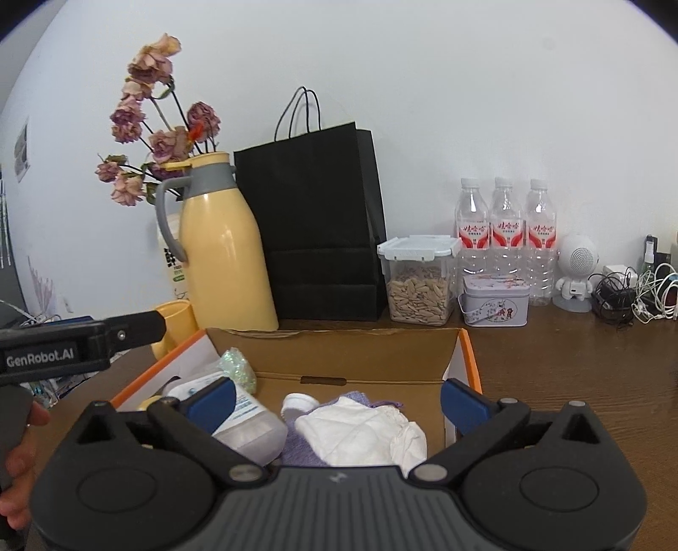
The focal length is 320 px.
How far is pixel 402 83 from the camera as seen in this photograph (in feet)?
1.522

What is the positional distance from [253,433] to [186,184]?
384 mm

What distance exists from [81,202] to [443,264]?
1.297 meters

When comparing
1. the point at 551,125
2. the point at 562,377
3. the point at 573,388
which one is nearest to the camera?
the point at 573,388

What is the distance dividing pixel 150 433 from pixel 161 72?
50.1 centimetres

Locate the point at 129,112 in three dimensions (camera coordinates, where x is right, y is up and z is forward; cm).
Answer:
(-36.6, 33.5, 37.9)

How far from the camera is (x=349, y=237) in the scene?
1.624 feet

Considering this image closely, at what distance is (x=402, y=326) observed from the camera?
49.9 centimetres

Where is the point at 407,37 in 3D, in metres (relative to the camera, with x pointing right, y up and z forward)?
(0.125, 0.497, 0.418)

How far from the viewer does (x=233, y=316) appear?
46.7 cm

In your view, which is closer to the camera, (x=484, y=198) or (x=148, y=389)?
(x=148, y=389)

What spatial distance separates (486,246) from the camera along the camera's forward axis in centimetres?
48.8

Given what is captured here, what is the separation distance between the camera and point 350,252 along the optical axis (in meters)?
0.504

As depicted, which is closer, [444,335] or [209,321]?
[444,335]

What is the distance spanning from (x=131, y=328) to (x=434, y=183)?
1.736ft

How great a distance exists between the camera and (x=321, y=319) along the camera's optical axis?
567 mm

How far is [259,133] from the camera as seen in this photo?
0.584 m

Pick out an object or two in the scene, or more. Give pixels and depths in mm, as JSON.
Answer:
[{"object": "white bottle", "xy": [250, 423], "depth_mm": 202}, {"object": "box", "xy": [361, 352], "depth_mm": 351}, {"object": "glitter jar", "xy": [236, 367], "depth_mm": 322}, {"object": "purple cloth", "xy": [296, 456], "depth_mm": 217}, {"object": "crumpled white cloth", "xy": [361, 432], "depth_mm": 219}]
